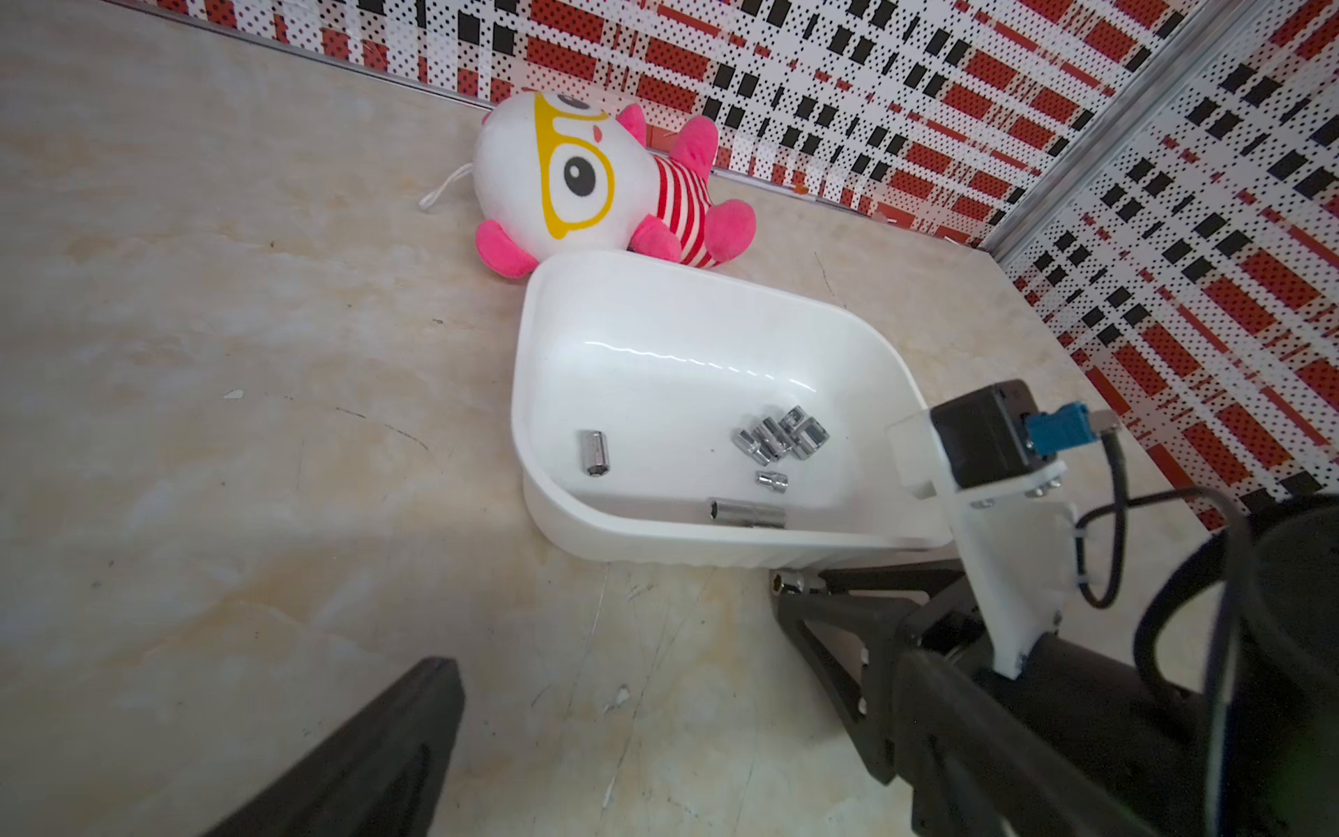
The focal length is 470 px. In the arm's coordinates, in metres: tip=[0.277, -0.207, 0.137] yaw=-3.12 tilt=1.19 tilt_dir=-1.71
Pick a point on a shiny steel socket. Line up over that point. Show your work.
Shiny steel socket: at (746, 513)
Spot straight below the gripper: (562, 755)
Error right in the picture ≈ 0.090 m
Error up in the picture ≈ 0.114 m
Picture right, in the arm's axes = (cos(yaw), sin(yaw)) = (cos(-3.12), sin(-3.12)) = (-1.000, -0.022)
Picture up, in the arm's axes = (-sin(yaw), cos(yaw)) = (0.022, -1.000)
Move = error right * picture right + error up * picture up = 0.090 * (-1.000, -0.022) + 0.114 * (0.022, -1.000) = (-0.087, -0.116) m
Target = tip + move = (0.277, -0.207) + (-0.087, -0.116) = (0.190, -0.323) m
Distance to move = sqrt((-0.087)^2 + (-0.116)^2) = 0.145 m
Already lined up (within 0.02 m)? 0.145 >= 0.02, so no
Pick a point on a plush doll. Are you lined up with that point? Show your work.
Plush doll: at (574, 187)
Spot straight below the gripper: (562, 755)
Error right in the picture ≈ -0.045 m, ignoring height (the point only appears right of the landing spot because of the viewpoint)
Error up in the picture ≈ 0.265 m
Picture right, in the arm's axes = (cos(yaw), sin(yaw)) = (cos(-3.12), sin(-3.12)) = (-1.000, -0.022)
Picture up, in the arm's axes = (-sin(yaw), cos(yaw)) = (0.022, -1.000)
Move = error right * picture right + error up * picture up = -0.045 * (-1.000, -0.022) + 0.265 * (0.022, -1.000) = (0.051, -0.264) m
Target = tip + move = (0.277, -0.207) + (0.051, -0.264) = (0.328, -0.471) m
Distance to move = sqrt(0.051^2 + (-0.264)^2) = 0.269 m
Lined up (within 0.02 m)? 0.269 >= 0.02, so no
